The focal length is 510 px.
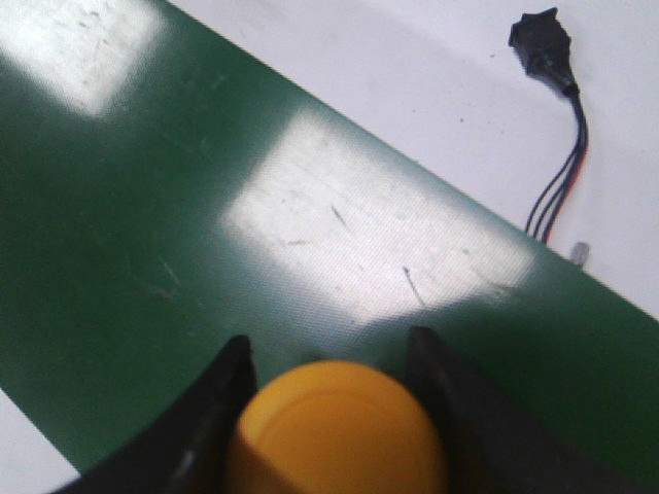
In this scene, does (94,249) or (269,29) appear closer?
(94,249)

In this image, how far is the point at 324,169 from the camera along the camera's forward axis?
17.1cm

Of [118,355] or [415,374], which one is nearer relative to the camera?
[415,374]

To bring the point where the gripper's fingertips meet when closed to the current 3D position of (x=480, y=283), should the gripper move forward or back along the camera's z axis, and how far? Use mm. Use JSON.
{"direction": "forward", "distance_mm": 37}

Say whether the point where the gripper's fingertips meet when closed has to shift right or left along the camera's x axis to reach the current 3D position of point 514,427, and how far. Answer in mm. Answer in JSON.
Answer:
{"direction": "right", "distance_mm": 25}

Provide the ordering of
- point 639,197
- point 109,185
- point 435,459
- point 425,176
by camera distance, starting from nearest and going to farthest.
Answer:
1. point 435,459
2. point 425,176
3. point 109,185
4. point 639,197

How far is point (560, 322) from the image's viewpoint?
0.147m

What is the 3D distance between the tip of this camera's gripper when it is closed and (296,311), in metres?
0.049

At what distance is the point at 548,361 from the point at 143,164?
150mm

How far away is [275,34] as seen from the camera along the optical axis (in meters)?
0.271

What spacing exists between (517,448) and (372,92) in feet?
0.685

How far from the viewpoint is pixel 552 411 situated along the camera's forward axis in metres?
0.143

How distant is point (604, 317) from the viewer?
0.475 ft

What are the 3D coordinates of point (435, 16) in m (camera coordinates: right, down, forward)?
(0.055, -0.110, 0.257)

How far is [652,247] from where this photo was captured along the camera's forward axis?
0.706 ft

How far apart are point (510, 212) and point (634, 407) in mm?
106

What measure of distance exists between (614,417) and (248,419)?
10.7 centimetres

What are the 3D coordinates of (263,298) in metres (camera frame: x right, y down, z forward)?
(-0.021, 0.021, 0.166)

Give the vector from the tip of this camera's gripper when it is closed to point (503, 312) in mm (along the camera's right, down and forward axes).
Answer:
(49, -9, 34)

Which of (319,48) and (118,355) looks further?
(319,48)

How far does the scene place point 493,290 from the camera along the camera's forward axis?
0.152m

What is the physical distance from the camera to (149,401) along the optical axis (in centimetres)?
16.7

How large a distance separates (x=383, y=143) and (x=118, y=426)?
12.7cm

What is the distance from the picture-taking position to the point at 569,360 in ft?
0.474

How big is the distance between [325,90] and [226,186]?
105 mm

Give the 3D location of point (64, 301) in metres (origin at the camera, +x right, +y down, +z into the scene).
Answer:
(-0.093, 0.023, 0.181)

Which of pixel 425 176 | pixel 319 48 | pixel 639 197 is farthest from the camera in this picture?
pixel 319 48
